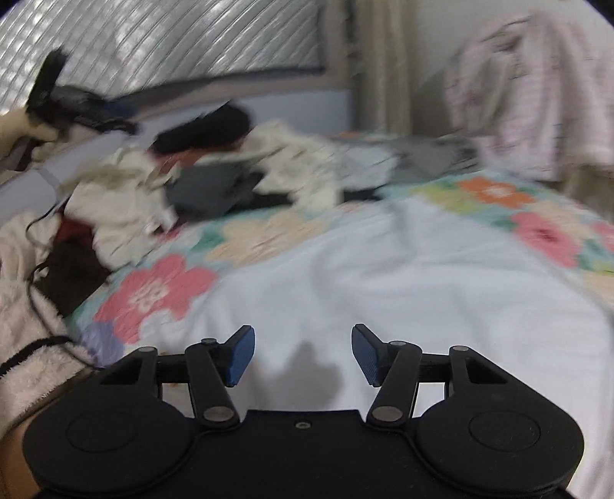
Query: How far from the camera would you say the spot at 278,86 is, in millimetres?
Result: 1021
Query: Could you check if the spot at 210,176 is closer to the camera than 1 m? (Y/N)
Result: Y
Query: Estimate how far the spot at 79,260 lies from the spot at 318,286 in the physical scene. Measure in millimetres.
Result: 340
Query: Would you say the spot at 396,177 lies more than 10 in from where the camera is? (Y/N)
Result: Y
